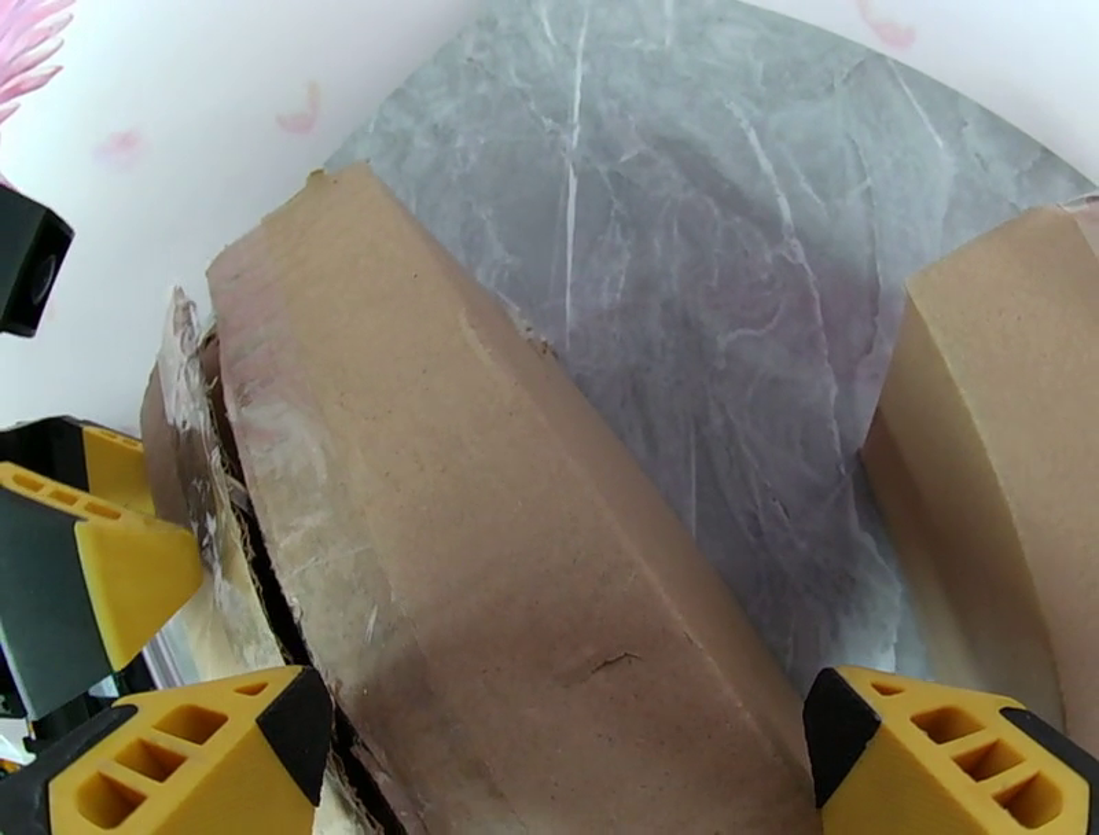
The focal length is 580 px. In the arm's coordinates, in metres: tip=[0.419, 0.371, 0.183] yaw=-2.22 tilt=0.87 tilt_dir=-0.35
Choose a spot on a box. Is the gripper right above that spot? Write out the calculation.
Box: pixel (522, 576)
Spot straight below the gripper: (591, 699)
Error right in the picture ~ -0.013 m
Error up in the picture ~ 0.024 m
Picture right, in the arm's axes = (cos(yaw), sin(yaw)) = (cos(-2.22), sin(-2.22)) = (-0.605, -0.797)
Picture up, in the arm's axes = (-sin(yaw), cos(yaw)) = (0.797, -0.605)
Move = error right * picture right + error up * picture up = -0.013 * (-0.605, -0.797) + 0.024 * (0.797, -0.605) = (0.027, -0.004) m
New position = tip + move = (0.419, 0.371) + (0.027, -0.004) = (0.446, 0.367) m
Length of the move = sqrt(0.027**2 + (-0.004)**2) = 0.027 m
Lined up (within 0.02 m)? 0.027 >= 0.02, so no
